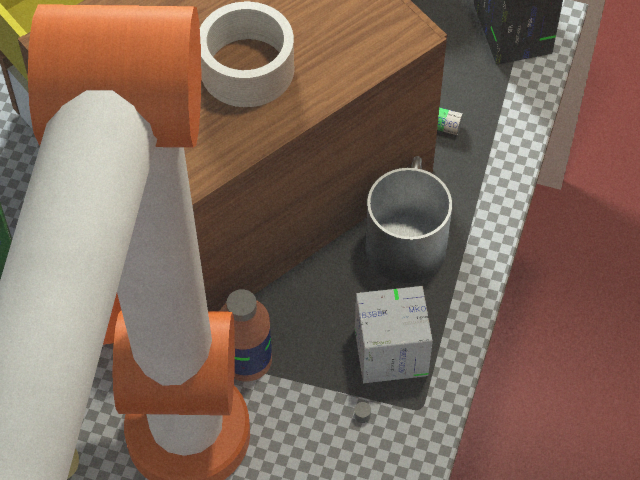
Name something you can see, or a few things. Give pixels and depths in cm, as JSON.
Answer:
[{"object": "bottle", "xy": [250, 335], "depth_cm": 160.7}]

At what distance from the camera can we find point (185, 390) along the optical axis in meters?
1.47

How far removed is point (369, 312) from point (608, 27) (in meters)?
1.39

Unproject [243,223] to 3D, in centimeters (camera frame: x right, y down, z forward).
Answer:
(-7.7, -1.7, 160.5)

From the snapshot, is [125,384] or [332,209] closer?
[125,384]

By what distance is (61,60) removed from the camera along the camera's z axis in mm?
1047

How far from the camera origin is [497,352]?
8.272 feet

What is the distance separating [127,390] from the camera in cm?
146.7

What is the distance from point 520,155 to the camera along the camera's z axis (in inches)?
72.21

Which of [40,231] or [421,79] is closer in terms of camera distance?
[40,231]

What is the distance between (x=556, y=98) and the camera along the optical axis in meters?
1.88

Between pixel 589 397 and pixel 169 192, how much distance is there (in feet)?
4.70

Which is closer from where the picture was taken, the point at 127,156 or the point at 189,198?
the point at 127,156

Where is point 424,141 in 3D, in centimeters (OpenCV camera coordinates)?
(11.5, -10.9, 174.9)

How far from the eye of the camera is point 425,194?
174.3 cm

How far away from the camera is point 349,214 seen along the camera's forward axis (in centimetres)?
175.5

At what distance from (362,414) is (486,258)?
24.2cm

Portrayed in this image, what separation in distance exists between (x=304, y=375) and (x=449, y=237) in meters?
0.24
